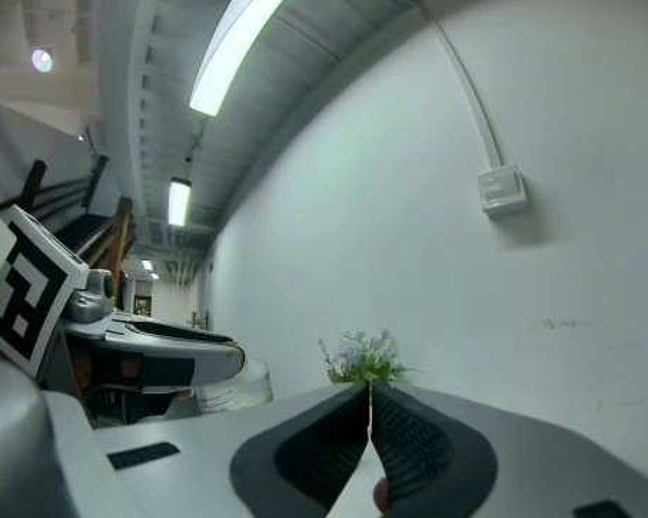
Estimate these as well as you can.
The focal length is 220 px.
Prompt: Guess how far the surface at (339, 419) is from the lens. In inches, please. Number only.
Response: 3.2

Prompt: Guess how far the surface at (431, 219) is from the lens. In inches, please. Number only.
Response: 18.1

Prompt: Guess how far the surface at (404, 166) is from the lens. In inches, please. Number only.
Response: 21.7

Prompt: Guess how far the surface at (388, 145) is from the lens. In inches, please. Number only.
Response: 24.3

